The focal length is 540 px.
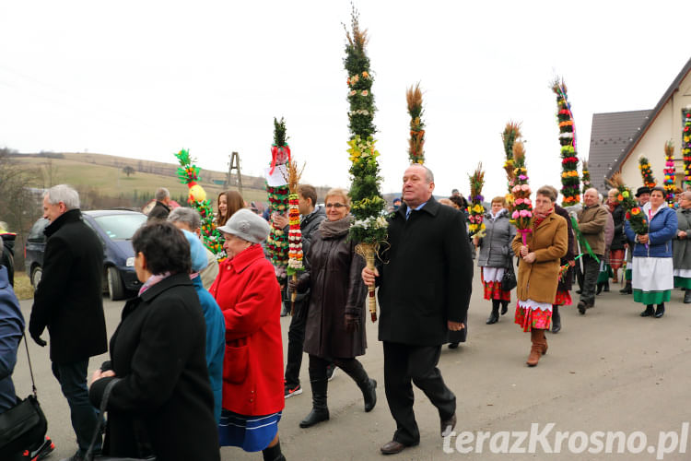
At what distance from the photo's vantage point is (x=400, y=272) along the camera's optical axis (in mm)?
4203

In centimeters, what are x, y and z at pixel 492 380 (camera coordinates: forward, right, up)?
(583, 160, -163)

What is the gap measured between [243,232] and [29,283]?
1415 cm

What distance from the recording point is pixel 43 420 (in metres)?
3.16

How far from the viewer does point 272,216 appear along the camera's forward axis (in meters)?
5.51

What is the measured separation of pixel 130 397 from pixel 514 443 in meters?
3.17

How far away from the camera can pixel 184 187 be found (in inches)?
2499

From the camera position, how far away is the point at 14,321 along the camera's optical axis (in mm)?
3357

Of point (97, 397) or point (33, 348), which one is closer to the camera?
point (97, 397)

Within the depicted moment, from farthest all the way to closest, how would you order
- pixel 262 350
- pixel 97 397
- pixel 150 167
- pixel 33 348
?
pixel 150 167 > pixel 33 348 > pixel 262 350 > pixel 97 397

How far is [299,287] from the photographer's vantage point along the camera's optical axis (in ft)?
16.1

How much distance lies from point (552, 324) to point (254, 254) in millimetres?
6001

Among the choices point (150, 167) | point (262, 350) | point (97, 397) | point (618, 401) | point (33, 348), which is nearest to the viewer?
point (97, 397)

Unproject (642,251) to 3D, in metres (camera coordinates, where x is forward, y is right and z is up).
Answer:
(9.48, 5.26, -0.37)

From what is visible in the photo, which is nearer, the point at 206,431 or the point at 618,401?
the point at 206,431

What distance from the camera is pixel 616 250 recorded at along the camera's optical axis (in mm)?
11766

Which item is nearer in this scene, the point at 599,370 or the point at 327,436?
the point at 327,436

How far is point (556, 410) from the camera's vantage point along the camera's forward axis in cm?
488

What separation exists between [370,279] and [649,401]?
9.87 ft

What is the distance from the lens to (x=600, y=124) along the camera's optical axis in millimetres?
32562

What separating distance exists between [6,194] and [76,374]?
19.6 meters

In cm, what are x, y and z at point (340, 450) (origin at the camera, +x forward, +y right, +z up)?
(424, -4, -174)

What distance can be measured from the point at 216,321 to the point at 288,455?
176cm
